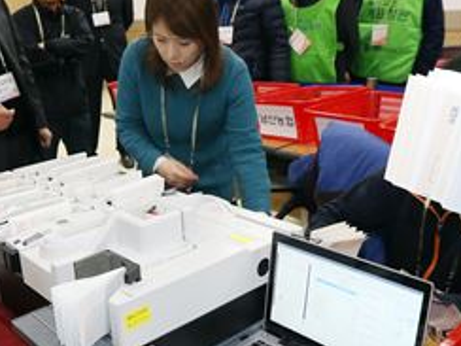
Distance from the man wearing glasses near (x=57, y=53) to the spot at (x=187, y=57)?
Answer: around 153 cm
Would you say the red plastic basket near (x=297, y=104) sits under 100 cm away from the camera? Return a boolean.
Answer: false
Of the spot at (x=333, y=282) and the man wearing glasses near (x=57, y=53), which one is farther from the camera?
Answer: the man wearing glasses near (x=57, y=53)
